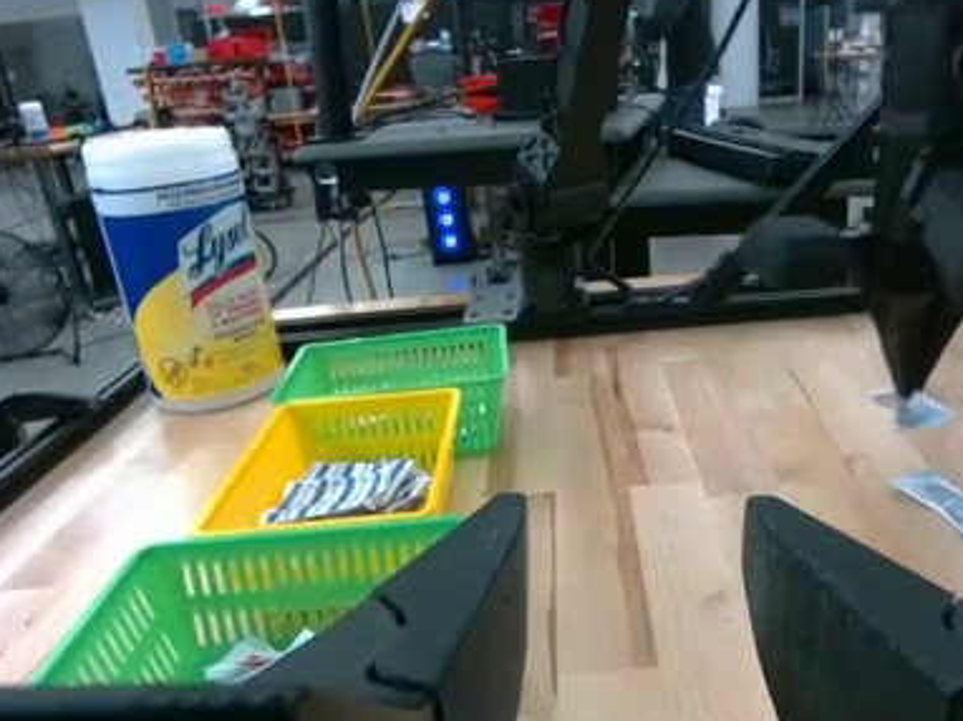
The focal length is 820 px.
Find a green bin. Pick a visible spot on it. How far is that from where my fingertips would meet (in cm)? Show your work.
Where the fingertips would meet: at (641, 529), depth: about 11.0 cm
Green bin: at (452, 356), depth: about 65.9 cm
Forward = object depth - fingertip depth = 65.9 - 11.0 = 54.9 cm
Right of the fingertips: about -10.1 cm
Down from the fingertips: about -4.3 cm
Straight-line distance = sqrt(forward^2 + right^2 + down^2) = sqrt(54.9^2 + (-10.1)^2 + (-4.3)^2) = 56.0 cm
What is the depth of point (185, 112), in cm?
411.5
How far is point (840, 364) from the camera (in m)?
0.694
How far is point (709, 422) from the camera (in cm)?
61.3
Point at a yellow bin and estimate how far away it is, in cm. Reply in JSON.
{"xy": [381, 427], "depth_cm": 56.3}
